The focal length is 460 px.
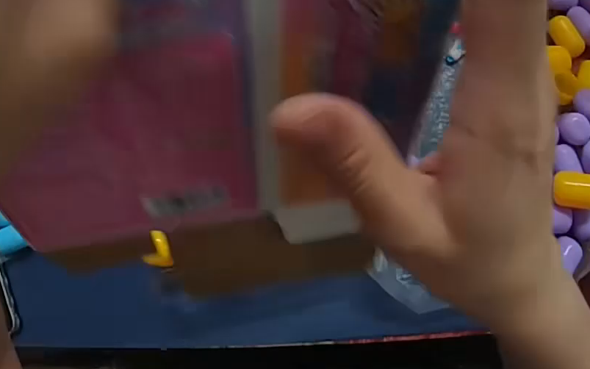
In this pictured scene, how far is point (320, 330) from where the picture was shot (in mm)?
412

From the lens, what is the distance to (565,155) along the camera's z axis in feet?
1.257

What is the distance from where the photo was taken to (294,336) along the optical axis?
1.342 ft

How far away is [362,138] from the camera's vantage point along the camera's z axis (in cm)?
11.2

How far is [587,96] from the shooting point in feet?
1.224

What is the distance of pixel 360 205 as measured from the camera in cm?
11.9

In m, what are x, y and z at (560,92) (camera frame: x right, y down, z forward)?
(0.267, -0.103, 0.398)

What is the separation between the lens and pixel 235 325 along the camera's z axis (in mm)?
421

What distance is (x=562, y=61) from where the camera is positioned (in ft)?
1.320

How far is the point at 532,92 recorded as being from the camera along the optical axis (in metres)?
0.103
